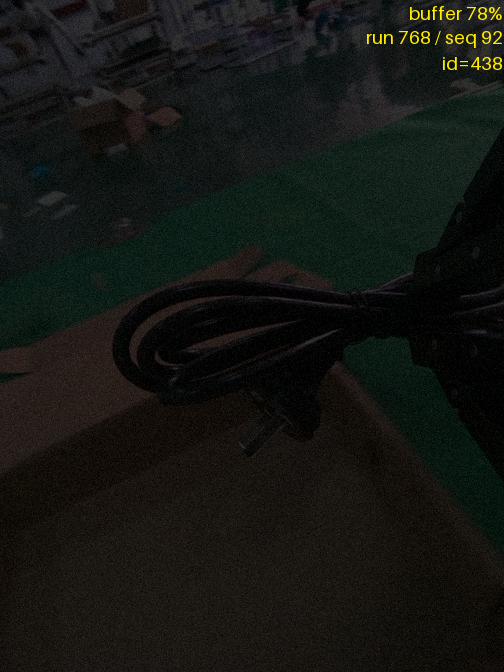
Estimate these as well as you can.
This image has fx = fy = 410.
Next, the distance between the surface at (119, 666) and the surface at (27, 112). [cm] 683.0 centimeters
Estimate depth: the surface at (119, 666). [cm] 20.6 centimeters
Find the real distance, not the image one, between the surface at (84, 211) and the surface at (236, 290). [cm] 319.6 centimeters
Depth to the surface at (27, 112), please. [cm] 548.1 centimeters
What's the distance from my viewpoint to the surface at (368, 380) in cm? 29.6 centimeters
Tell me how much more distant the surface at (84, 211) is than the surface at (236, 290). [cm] 282.3 centimeters
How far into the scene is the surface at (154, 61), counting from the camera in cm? 580.2 centimeters
